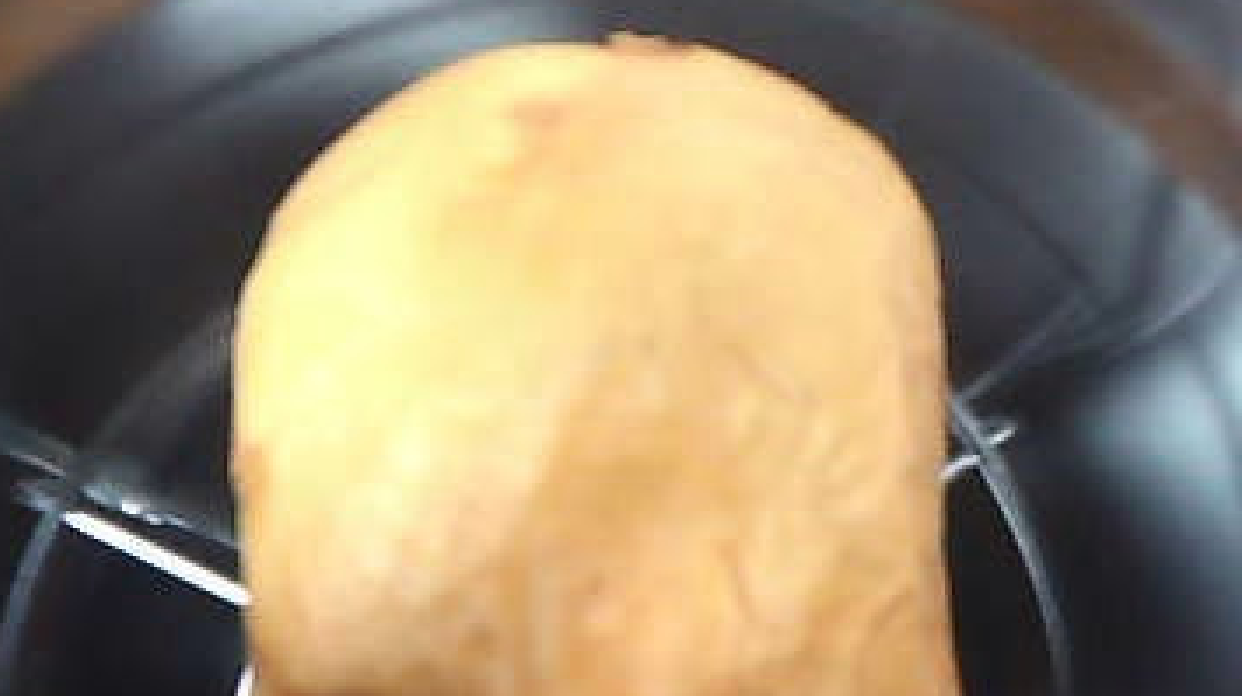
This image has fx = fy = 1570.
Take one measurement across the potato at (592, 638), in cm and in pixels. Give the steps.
Real size ≈ 4.0 cm
Opposite edges: (250, 638), (946, 638)
Size in the image = 946 − 250 = 696 px
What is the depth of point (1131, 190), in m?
0.13
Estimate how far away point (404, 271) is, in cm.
8.8
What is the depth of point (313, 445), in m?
0.09
